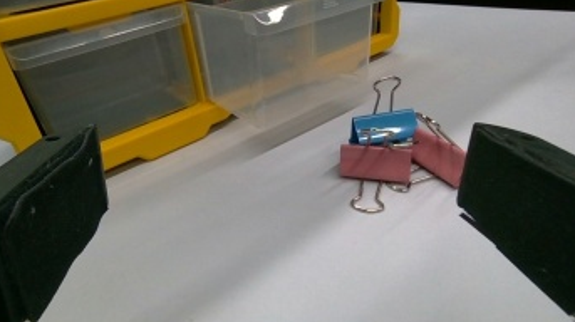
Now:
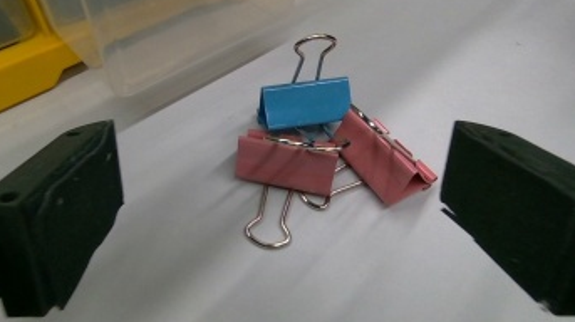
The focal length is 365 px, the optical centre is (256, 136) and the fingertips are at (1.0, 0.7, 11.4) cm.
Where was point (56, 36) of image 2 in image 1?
[211, 102]
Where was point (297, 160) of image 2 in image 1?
[382, 157]
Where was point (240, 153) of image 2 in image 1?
[342, 156]
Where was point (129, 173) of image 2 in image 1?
[261, 180]
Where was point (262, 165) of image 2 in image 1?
[358, 163]
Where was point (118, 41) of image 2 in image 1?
[263, 98]
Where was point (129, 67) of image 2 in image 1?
[266, 116]
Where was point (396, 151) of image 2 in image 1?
[454, 146]
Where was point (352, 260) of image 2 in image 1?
[431, 218]
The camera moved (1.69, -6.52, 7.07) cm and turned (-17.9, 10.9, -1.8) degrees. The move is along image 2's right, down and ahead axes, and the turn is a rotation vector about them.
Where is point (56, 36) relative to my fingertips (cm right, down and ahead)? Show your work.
In image 1: (211, 102)
Lens distortion: small
With the camera's turn undone = (211, 102) rotated by (17.9, -10.9, 1.8) degrees = (133, -28)
Shift in x = 133 - 56 = 77 px
Pixels from centre = 133 - 256 = -123 px
Depth = (focal length * move right - pixels from centre * move ahead) / shift = (365 * 1.69 - (-123) * 7.07) / 77 = (616.85 - (-869.61)) / 77 = 1486.46 / 77 = 19.3 cm
Right of the camera: about -10.7 cm
Down from the camera: about -5.4 cm
Offset = (right, down, depth) - fingertips = (-10.7, -5.4, 19.3) - (1.0, 0.7, 11.4) = (-11.7, -6.1, 7.9) cm
Between the fingers? no
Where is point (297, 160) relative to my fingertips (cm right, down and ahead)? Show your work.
In image 1: (382, 157)
Lens distortion: small
With the camera's turn undone = (382, 157) rotated by (17.9, -10.9, 1.8) degrees = (311, 45)
Shift in y = 45 - 160 = -115 px
Pixels from centre = 45 - 136 = -91 px
Depth = (focal length * move down - pixels from centre * move ahead) / shift = (365 * (-6.52) - (-91) * 7.07) / (-115) = (-2379.8 - (-643.37)) / (-115) = -1736.43 / (-115) = 15.1 cm
Right of the camera = (x - centre x) * depth / focal length = (297 - 256) * 15.1 / 365 = 1.7 cm
Down from the camera = (y - centre y) * depth / focal length = (160 - 136) * 15.1 / 365 = 1.0 cm
Offset = (right, down, depth) - fingertips = (1.7, 1.0, 15.1) - (1.0, 0.7, 11.4) = (0.7, 0.3, 3.7) cm
Between the fingers? no
